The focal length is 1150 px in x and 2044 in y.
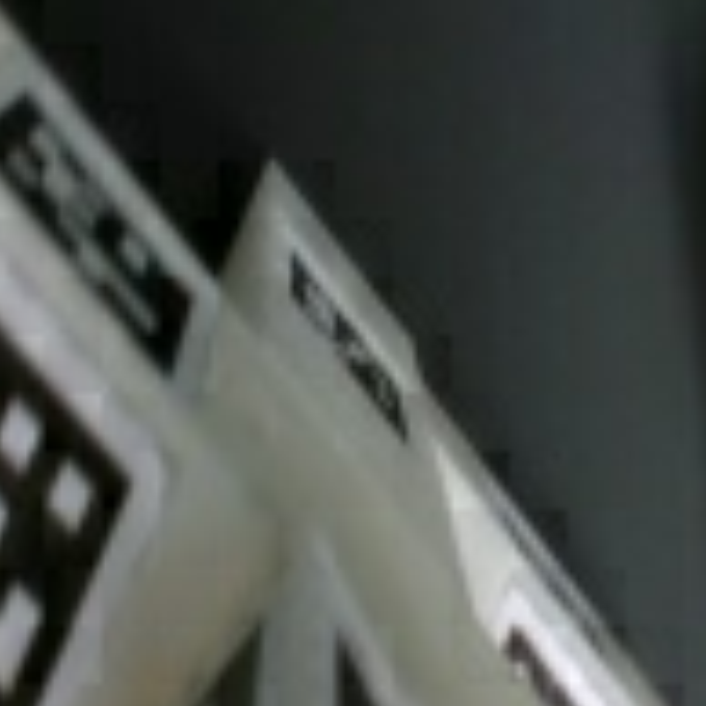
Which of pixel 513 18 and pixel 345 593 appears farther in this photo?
pixel 513 18

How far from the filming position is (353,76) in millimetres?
190

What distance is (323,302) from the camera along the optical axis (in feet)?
0.52

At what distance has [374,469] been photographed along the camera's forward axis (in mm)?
127

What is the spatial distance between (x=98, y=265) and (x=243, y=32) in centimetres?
9.5

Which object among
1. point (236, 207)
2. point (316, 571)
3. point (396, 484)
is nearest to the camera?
point (316, 571)

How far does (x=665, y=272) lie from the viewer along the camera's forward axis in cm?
19.7

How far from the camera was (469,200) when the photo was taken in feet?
0.64

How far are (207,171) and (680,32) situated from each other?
79 millimetres

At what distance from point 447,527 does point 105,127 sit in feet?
0.26

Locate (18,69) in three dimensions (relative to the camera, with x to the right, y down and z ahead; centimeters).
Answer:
(-3.2, -1.5, 11.0)

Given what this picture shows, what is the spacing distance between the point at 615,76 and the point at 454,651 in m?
0.10

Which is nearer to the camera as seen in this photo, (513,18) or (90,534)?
(90,534)

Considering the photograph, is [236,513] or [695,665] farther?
[695,665]

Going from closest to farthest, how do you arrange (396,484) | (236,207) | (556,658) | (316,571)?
(316,571) < (396,484) < (556,658) < (236,207)

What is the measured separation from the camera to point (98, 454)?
0.299ft

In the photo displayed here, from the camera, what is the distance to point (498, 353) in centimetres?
19.7

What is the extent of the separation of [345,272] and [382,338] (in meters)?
0.01

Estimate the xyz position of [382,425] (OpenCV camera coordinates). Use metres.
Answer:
(0.004, 0.005, 0.145)

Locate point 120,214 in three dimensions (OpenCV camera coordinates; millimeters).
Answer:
(-22, -7, 108)

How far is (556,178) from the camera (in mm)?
194

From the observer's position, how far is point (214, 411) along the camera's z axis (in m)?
0.10

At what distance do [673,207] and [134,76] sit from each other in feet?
0.30
